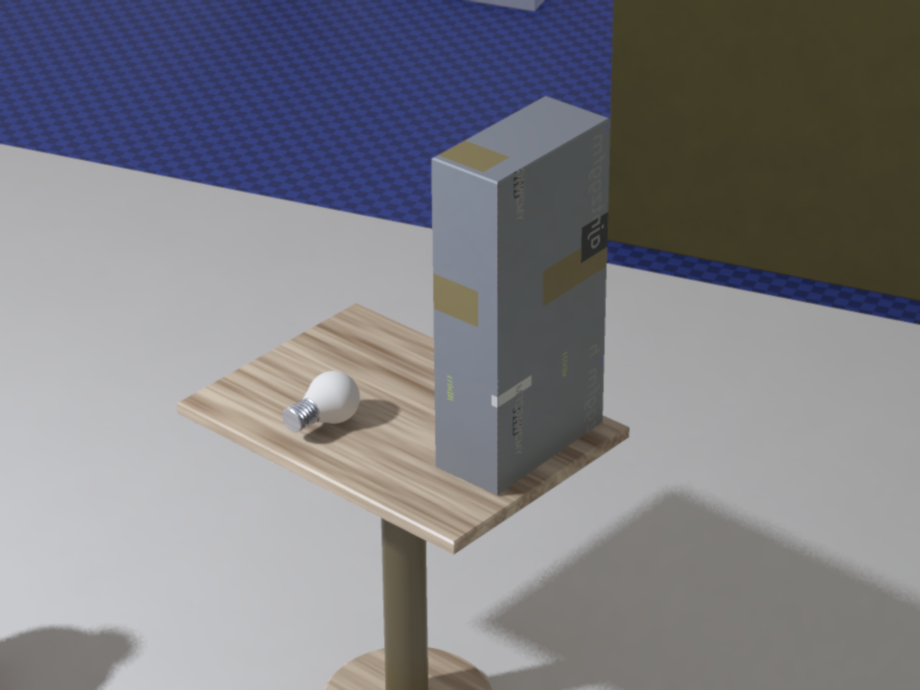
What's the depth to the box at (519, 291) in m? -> 1.28 m.
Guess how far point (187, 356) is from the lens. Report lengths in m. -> 1.81 m.
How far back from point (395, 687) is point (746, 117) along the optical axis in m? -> 1.74 m.
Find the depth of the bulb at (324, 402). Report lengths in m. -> 1.36 m.
